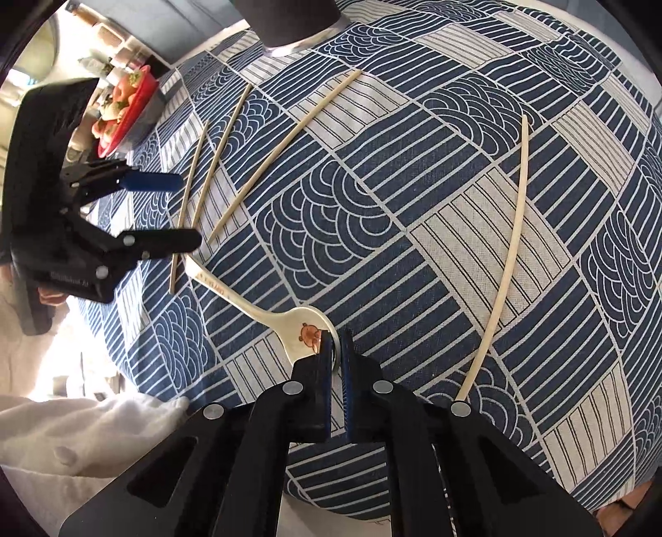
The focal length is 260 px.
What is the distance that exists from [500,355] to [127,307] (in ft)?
1.124

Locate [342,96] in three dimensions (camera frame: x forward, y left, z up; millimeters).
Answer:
(167, -10, 142)

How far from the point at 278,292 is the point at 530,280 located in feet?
0.484

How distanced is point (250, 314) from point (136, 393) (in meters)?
0.198

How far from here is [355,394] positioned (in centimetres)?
7.8

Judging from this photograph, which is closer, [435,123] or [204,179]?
[435,123]

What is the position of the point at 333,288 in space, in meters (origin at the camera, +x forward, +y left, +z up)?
(0.143, -0.002, -0.008)

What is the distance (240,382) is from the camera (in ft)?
0.508

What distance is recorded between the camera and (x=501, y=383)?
102 mm

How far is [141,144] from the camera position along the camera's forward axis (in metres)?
0.301

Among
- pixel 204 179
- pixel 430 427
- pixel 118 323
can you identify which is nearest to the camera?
pixel 430 427

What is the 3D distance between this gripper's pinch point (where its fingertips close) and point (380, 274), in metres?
0.045

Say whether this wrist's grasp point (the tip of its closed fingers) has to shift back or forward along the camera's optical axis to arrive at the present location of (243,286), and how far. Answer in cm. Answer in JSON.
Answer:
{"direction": "forward", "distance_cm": 3.6}

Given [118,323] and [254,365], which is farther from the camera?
[118,323]

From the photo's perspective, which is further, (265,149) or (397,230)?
(265,149)

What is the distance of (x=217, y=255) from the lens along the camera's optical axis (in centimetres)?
17.8

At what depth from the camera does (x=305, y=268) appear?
15.1 centimetres

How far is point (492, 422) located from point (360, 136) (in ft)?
0.633

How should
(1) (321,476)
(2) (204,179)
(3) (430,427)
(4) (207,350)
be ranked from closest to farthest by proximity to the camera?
(3) (430,427), (1) (321,476), (4) (207,350), (2) (204,179)

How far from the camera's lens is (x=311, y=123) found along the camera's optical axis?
171mm

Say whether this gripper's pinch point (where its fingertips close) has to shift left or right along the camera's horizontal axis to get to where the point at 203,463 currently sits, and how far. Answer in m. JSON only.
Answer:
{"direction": "left", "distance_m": 0.033}

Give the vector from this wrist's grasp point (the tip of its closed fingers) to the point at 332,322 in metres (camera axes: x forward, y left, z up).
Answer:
(0.011, 0.000, 0.010)

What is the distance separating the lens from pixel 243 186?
18.2 centimetres

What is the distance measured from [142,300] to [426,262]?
0.262 m

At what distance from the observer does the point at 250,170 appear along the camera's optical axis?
18.3 cm

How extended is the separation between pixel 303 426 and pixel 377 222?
111 mm

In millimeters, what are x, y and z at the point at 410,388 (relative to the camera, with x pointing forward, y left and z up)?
(119, -42, -59)
